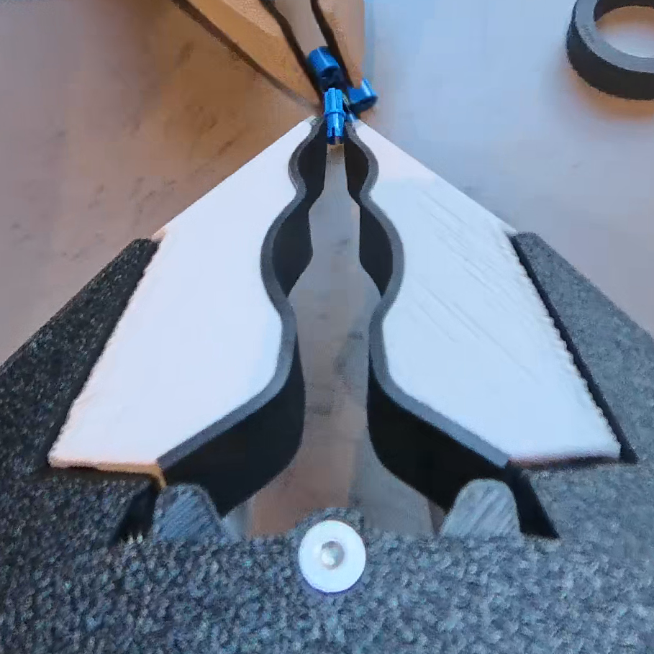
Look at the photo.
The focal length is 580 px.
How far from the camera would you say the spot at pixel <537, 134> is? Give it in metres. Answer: 0.168
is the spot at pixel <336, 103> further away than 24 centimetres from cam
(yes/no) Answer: no
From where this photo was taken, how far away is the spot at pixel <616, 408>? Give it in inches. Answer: 2.9
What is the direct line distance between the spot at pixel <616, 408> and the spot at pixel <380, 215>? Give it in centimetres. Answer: 4.7
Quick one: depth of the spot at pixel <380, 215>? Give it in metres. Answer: 0.099
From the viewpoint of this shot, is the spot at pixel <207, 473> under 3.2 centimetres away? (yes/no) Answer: no
